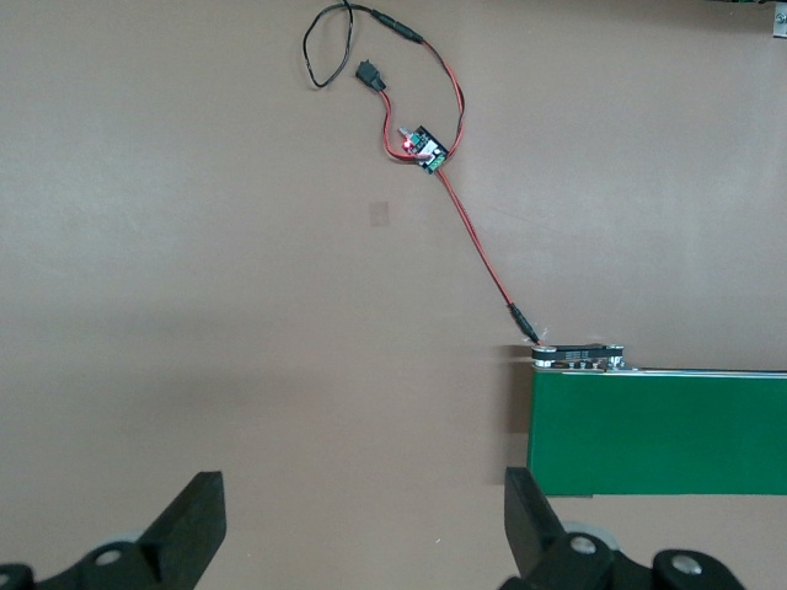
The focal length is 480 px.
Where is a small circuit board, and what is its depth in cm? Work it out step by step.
Pixel: (419, 144)
Edges: (403, 128), (441, 165)
Apparent size = sqrt((441 - 403)**2 + (165 - 128)**2) = 53 px
Physical size ~ 6.4 cm
Depth = focal length * physical size / apparent size = 480 * 6.4 / 53 = 58.0 cm
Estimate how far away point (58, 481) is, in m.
0.597
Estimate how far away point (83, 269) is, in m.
0.571
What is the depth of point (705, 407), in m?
0.564
